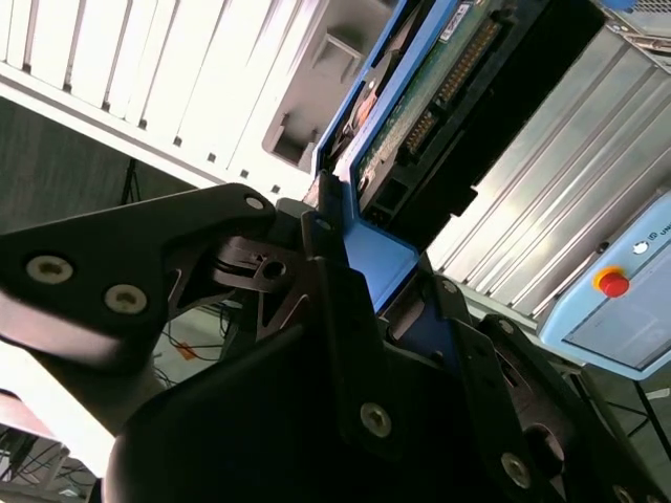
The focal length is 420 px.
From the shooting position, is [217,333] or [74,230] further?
[217,333]

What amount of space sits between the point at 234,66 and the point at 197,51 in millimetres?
37

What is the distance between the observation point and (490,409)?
8.2cm

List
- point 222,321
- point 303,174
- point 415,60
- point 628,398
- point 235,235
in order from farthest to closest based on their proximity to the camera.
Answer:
point 628,398, point 222,321, point 303,174, point 415,60, point 235,235

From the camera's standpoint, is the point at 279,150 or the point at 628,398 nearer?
the point at 279,150

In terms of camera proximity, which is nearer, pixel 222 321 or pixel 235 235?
pixel 235 235

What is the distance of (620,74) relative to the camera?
1.359 ft

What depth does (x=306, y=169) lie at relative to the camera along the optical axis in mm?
457

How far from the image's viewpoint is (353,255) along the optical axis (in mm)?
132

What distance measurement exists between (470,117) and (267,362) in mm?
85

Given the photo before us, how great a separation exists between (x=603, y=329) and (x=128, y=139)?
63.4 centimetres

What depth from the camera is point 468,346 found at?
97 millimetres

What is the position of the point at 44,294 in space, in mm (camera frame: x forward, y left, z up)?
(62, 44, -7)

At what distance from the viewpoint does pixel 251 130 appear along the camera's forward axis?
1.472ft

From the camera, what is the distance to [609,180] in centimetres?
47.5

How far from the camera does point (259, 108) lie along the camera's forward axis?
43.6cm

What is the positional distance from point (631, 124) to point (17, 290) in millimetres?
545

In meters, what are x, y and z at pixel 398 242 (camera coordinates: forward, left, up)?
(0.130, -0.020, 0.002)

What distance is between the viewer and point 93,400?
63 millimetres

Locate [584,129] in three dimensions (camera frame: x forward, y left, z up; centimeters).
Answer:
(44.4, -27.0, 12.9)

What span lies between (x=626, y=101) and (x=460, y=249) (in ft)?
0.766

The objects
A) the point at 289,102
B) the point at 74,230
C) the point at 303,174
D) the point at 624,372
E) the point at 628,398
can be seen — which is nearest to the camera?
the point at 74,230

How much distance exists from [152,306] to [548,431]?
0.095m
